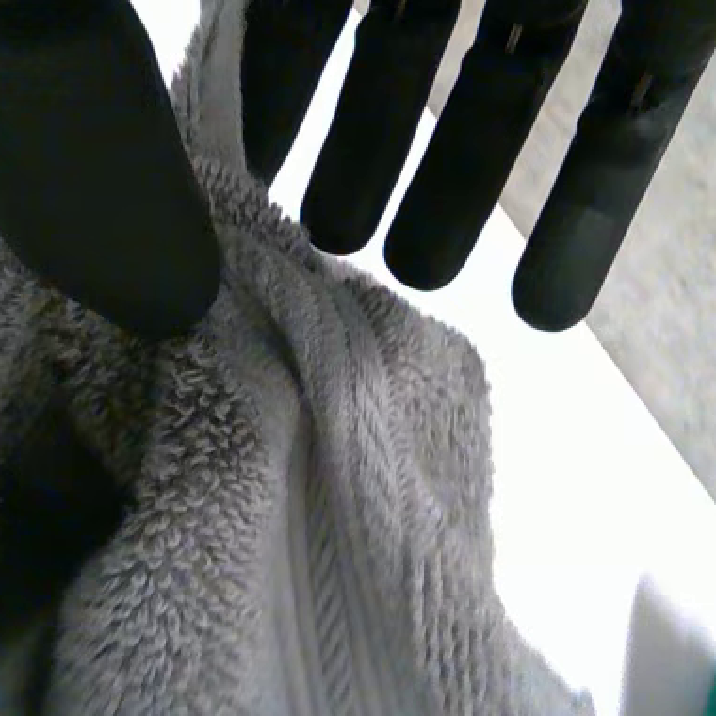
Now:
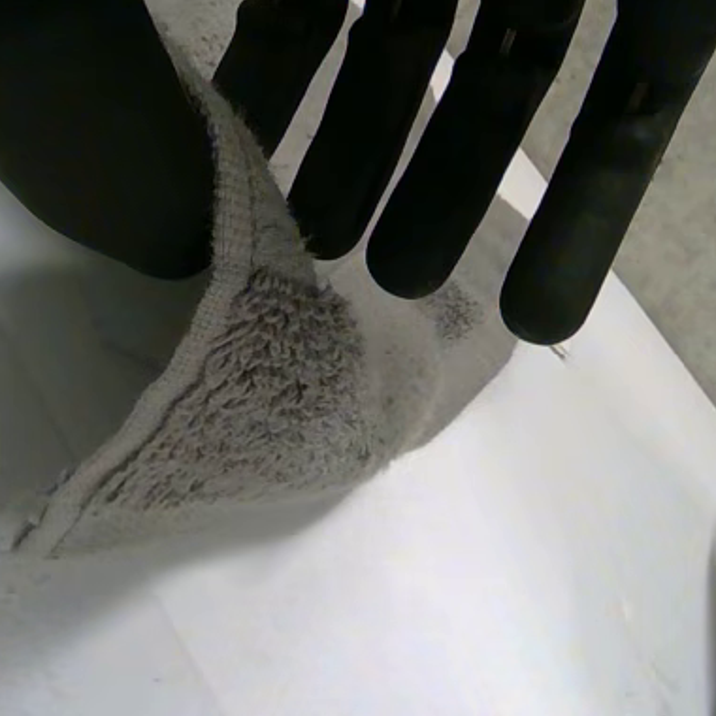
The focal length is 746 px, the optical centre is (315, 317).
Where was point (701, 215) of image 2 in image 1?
[653, 259]
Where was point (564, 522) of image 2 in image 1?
[494, 567]
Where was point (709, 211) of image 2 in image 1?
[660, 256]
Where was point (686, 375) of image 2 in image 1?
[638, 407]
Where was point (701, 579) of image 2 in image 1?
[625, 608]
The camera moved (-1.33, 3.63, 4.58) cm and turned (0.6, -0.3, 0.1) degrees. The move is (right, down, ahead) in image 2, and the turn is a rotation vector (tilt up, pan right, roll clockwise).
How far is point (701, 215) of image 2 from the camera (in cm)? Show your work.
Match in image 1: (653, 259)
Lens distortion: small
Without the rotation = (653, 259) rotated by (-0.6, 0.3, -0.1) degrees = (657, 266)
Shift in y = 266 - 215 = 51 px
Pixels from centre = 266 - 317 = -51 px
Depth = (focal length × move down - pixels from centre × move ahead) / shift = (746 × 3.63 - (-51) × 4.58) / 51 = (2707.98 - (-233.58)) / 51 = 2941.56 / 51 = 57.7 cm
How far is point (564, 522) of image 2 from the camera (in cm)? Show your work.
Match in image 1: (494, 567)
Lens distortion: small
Without the rotation = (494, 567) rotated by (-0.6, 0.3, -0.1) degrees = (499, 576)
Shift in x = 499 - 564 = -65 px
Pixels from centre = 499 - 315 = 184 px
Depth = (focal length × move right - pixels from centre × move ahead) / shift = (746 × (-1.33) - 184 × 4.58) / (-65) = (-992.18 - 842.72) / (-65) = -1834.9 / (-65) = 28.2 cm
